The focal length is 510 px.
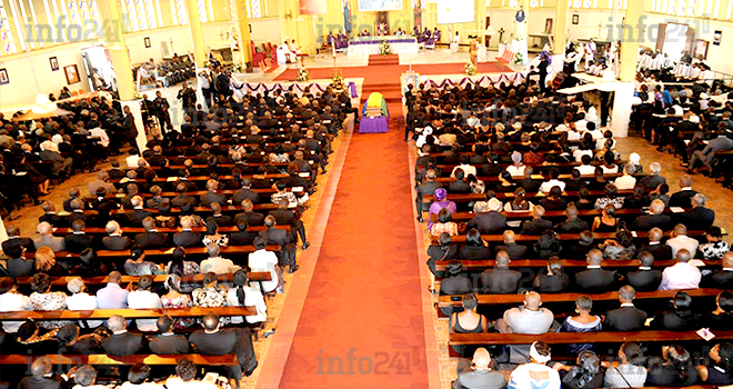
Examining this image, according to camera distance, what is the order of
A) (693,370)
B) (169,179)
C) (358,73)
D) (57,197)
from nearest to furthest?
(693,370), (169,179), (57,197), (358,73)

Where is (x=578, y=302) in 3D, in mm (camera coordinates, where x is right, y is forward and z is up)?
(2260, 5488, -1156)

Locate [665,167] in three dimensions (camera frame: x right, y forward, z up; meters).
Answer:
(7.37, 12.65, 0.67)

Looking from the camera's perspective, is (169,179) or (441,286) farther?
(169,179)

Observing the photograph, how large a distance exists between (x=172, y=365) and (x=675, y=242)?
647cm

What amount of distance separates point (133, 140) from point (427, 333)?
12.1m

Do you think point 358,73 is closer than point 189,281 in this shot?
No

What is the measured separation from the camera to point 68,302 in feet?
21.0

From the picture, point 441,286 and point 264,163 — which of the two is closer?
point 441,286

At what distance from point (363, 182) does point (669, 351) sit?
27.0 ft

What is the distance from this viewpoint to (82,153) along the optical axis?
1450 centimetres

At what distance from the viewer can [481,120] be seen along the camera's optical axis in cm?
1398

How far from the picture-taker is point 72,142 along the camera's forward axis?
1470 cm

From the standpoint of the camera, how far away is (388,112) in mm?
18203

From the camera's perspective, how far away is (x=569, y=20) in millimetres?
32438

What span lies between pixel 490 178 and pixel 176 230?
19.4 ft

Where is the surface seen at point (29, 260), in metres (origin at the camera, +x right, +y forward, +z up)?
(-4.92, 7.50, -0.96)

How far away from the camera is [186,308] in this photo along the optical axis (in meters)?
6.31

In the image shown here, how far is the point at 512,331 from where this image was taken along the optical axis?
5629 millimetres

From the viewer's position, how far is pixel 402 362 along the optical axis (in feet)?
20.6

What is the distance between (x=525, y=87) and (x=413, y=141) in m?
5.20

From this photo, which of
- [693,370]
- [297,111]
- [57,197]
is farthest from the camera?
[297,111]

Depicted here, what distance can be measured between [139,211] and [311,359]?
4.31 meters
